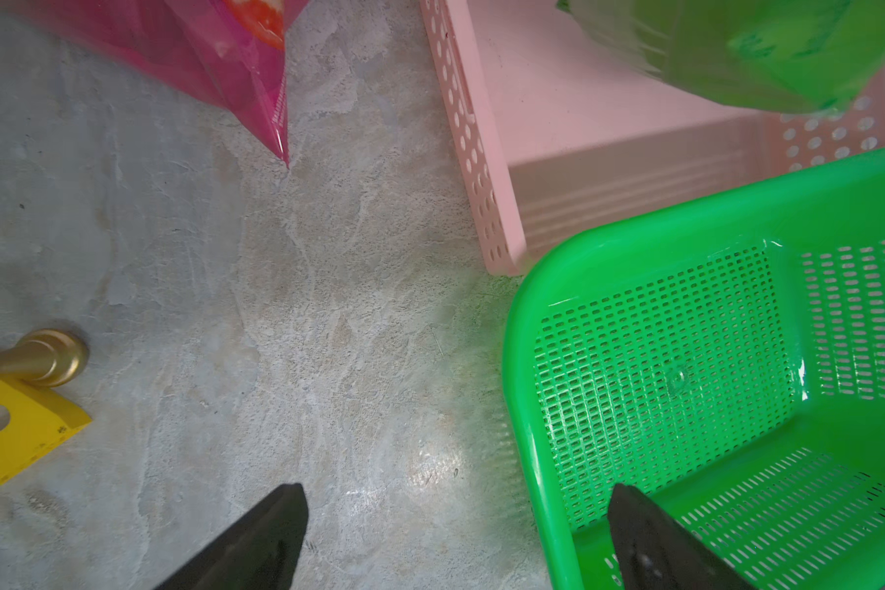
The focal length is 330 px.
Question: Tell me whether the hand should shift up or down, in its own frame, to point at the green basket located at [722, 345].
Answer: down

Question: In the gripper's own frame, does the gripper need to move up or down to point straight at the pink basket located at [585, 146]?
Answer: up

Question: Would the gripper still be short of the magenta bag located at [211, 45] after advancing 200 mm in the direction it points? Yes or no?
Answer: no

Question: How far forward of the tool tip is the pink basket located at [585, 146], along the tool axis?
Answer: 235 mm

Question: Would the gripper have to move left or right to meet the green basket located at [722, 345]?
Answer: right

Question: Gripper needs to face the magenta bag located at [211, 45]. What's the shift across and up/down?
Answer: left by 102 mm / up by 116 mm

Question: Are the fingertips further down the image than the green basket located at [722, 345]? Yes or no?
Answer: yes

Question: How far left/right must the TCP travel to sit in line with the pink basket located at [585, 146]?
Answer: right by 102 mm

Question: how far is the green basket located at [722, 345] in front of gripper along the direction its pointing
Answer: 191 mm

